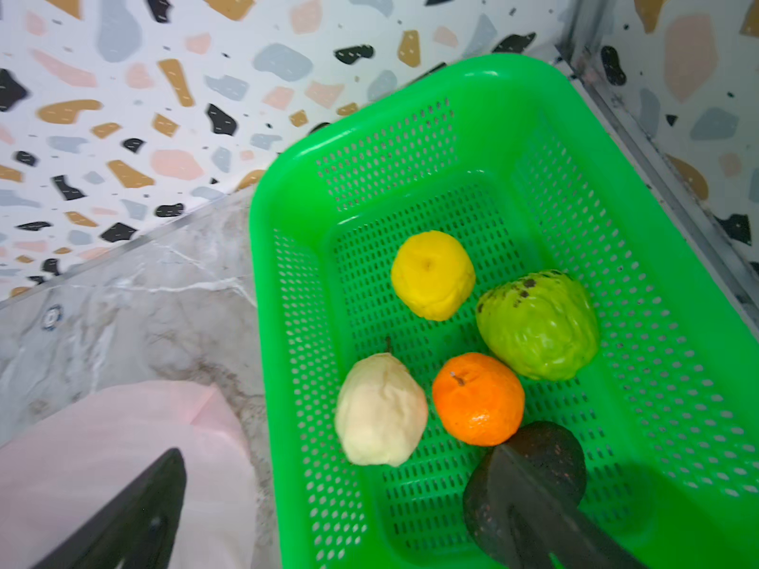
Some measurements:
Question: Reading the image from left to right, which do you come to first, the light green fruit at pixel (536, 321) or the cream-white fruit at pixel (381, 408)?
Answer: The cream-white fruit.

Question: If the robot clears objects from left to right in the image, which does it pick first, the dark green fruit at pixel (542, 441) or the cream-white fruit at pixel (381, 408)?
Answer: The cream-white fruit.

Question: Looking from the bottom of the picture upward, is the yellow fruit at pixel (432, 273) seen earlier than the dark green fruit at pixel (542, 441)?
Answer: No.

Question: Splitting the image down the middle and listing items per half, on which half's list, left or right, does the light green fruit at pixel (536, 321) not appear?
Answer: Left.

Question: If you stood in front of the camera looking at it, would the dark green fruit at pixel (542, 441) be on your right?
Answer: No.

